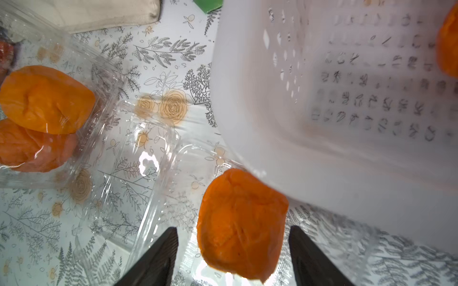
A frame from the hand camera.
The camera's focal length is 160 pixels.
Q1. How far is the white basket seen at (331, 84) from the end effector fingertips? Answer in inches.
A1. 5.5 inches from the fingertips.

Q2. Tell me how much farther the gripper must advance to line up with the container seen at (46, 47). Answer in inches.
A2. Looks like 10.0 inches.

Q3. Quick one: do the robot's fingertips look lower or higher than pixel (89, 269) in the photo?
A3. In the photo, the robot's fingertips appear higher than pixel (89, 269).

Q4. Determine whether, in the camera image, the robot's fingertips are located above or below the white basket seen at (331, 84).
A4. In the camera image, the robot's fingertips are below the white basket seen at (331, 84).

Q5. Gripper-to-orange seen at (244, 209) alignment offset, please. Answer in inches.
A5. Adjust 0.3 inches to the right and 0.3 inches up.

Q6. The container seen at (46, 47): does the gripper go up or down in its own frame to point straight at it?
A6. For pointing at the container seen at (46, 47), the required vertical shift in the gripper's own frame is up.

